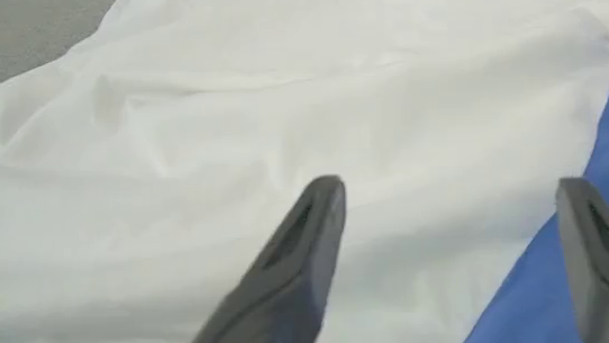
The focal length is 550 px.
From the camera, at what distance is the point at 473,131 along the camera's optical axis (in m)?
0.216

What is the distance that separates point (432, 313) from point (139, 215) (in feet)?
0.426

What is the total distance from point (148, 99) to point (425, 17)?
145 mm

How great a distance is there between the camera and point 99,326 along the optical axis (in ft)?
0.751

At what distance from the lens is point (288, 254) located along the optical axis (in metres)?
0.092

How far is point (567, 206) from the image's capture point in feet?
0.303

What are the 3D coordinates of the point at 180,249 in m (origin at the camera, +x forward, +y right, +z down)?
(0.234, -0.045, 0.029)

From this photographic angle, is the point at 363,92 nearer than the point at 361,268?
No

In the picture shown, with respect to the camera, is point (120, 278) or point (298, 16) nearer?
point (120, 278)

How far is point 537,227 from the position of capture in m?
0.189

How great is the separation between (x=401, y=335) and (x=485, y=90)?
0.341 feet

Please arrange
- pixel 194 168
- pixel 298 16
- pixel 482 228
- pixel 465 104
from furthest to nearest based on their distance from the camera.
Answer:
pixel 298 16
pixel 194 168
pixel 465 104
pixel 482 228

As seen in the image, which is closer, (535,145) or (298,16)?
(535,145)

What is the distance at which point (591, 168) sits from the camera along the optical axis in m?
0.187

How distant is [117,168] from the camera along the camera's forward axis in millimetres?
277

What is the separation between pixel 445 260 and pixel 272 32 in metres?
0.171

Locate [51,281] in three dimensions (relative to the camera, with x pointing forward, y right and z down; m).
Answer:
(0.243, -0.093, 0.041)

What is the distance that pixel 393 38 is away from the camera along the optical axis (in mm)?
283

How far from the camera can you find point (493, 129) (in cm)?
21.3

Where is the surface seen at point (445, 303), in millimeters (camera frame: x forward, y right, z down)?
(188, 47, 45)

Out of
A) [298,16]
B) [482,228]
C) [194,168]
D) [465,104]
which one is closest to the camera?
[482,228]

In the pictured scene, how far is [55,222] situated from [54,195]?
1.7cm

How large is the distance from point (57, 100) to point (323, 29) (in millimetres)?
137
